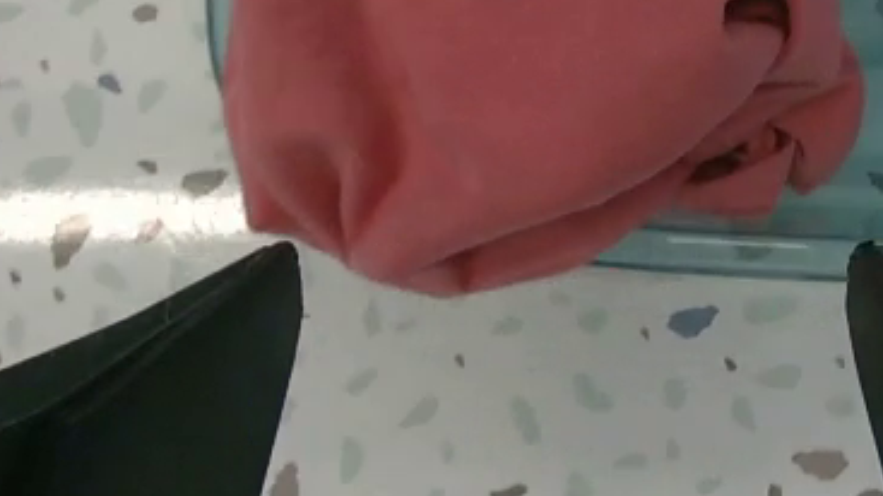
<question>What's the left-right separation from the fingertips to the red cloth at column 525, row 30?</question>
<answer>0.011 m left</answer>
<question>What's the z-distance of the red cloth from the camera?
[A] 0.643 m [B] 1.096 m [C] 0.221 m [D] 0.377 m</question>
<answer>[C] 0.221 m</answer>
